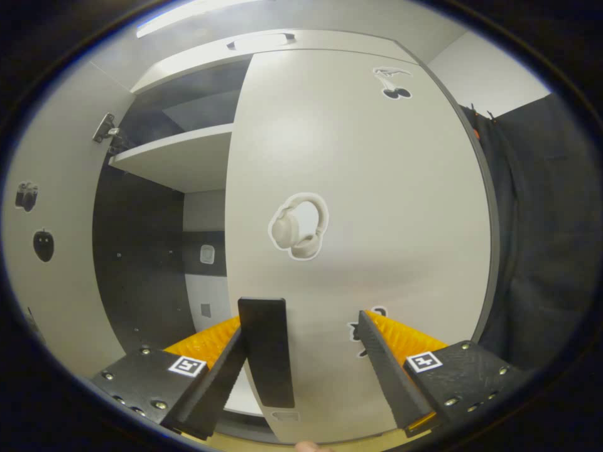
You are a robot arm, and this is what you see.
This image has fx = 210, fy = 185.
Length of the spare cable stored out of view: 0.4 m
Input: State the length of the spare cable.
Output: 0.4 m
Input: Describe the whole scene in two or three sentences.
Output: A wide-angle view shows a two-jawed gripper in front of a pale cabinet that is partly open, with shelving visible inside. Stickers decorate the cabinet doors, including one of a pair of headphones. A dark curtain hangs on the right.
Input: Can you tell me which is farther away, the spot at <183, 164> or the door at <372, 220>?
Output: The spot at <183, 164>.
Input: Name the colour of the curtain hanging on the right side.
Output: The curtain is black.
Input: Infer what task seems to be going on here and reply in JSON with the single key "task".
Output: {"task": "opening or closing a cabinet door with a gripper"}
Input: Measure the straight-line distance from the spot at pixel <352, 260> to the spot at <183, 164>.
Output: Around 29.3 cm.
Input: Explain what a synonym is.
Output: A synonym is a word that means the same, or nearly the same, as another word.
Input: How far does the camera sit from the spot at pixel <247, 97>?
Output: Around 15.6 cm.
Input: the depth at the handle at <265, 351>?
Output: Around 11.4 cm.
